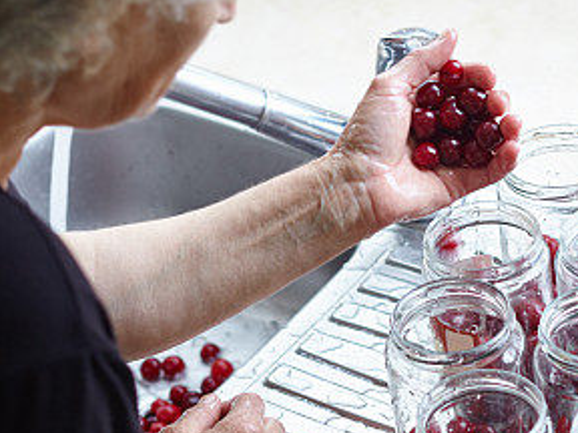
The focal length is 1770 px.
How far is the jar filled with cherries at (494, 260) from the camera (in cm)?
151.5
